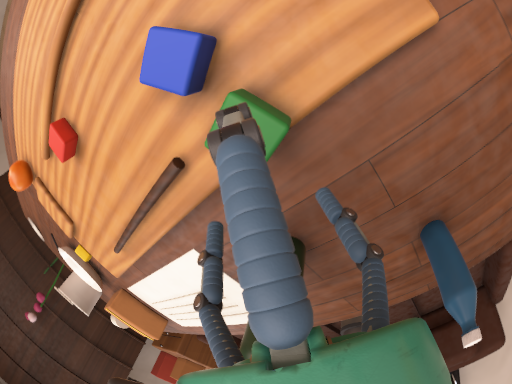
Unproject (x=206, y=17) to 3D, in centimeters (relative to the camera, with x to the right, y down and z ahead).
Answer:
(-5.7, -20.2, 17.8)

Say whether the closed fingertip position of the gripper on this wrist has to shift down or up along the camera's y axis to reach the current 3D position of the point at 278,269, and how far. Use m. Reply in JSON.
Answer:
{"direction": "down", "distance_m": 0.021}

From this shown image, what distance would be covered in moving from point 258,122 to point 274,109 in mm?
32

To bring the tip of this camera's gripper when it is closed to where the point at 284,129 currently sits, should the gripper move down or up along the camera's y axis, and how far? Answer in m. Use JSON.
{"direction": "up", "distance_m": 0.057}

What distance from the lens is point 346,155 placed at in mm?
260

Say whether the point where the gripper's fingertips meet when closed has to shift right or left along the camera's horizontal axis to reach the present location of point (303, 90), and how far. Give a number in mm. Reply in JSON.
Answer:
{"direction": "right", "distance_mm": 48}

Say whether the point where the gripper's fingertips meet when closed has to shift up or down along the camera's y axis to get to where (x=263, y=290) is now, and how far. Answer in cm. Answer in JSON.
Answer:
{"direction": "down", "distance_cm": 2.5}

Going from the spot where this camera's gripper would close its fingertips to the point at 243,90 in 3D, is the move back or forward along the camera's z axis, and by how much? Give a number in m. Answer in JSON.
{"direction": "forward", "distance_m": 0.035}

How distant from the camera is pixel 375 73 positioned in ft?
0.631

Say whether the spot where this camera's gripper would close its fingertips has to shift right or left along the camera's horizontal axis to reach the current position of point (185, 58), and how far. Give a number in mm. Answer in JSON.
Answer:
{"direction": "left", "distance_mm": 75}

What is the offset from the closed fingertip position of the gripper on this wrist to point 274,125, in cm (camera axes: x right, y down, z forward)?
(1.4, -6.0, 2.0)

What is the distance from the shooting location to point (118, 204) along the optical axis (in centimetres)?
40.6

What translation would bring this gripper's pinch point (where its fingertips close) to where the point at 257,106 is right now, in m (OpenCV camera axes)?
(-0.003, -0.079, 0.016)

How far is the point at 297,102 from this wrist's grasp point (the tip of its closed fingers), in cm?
11.3

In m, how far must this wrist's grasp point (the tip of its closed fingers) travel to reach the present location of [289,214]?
0.173

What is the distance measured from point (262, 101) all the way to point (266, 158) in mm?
64

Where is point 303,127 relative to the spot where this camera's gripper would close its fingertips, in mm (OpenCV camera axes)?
(57, -78, 78)

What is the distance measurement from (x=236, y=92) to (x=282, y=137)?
65 millimetres

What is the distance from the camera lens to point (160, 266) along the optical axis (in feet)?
1.838

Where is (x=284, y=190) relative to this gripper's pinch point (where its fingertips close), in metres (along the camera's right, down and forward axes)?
(0.039, 0.002, 0.137)
